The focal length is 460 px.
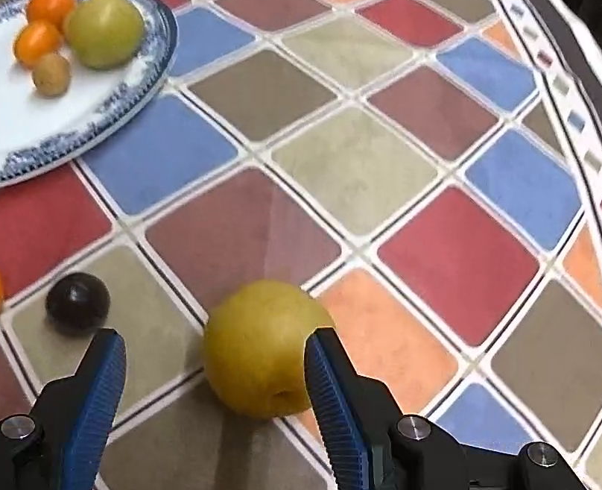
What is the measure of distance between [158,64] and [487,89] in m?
0.218

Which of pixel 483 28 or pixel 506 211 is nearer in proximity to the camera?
pixel 506 211

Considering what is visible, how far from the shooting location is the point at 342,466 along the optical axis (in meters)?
0.087

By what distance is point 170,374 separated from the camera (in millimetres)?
175

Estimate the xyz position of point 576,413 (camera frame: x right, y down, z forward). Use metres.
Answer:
(0.135, 0.080, 0.181)

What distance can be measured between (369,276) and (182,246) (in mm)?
86

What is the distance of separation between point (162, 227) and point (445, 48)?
0.239m

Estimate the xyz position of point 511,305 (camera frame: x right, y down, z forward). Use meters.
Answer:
(0.103, 0.030, 0.206)

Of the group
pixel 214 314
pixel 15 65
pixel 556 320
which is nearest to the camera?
pixel 214 314

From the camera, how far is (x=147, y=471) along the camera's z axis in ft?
0.506

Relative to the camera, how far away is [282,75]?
0.885 feet

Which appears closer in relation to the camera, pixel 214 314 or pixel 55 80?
pixel 214 314

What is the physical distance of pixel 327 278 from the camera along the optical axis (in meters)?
0.204

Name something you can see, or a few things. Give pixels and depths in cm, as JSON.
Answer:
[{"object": "checkered tabletop", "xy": [357, 149], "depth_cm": 24.4}, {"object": "yellow pear", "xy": [267, 347], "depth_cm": 14.3}]

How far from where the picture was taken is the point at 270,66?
0.897ft

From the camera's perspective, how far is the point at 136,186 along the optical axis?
0.219 meters

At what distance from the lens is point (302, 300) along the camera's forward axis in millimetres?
154

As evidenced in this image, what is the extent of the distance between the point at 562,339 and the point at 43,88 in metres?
0.318
